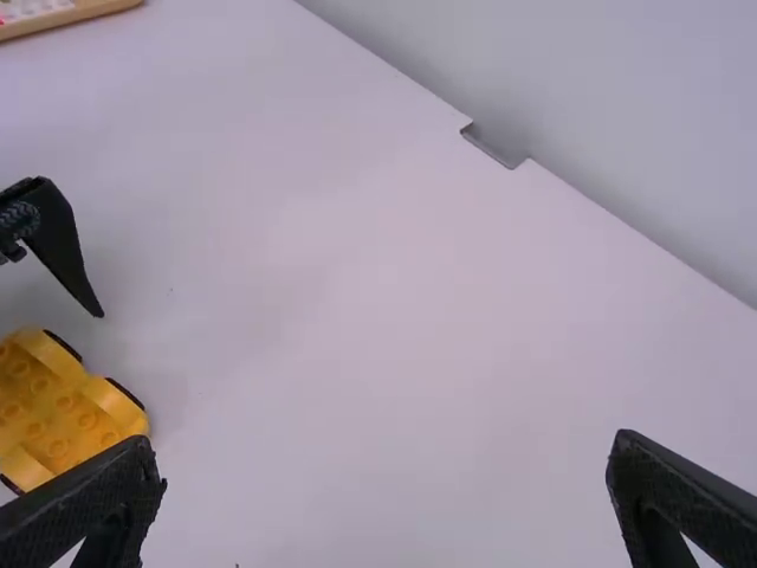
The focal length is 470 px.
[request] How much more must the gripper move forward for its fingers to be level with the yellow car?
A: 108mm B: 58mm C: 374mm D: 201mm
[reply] A: 108mm
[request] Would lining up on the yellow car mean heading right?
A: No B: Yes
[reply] A: No
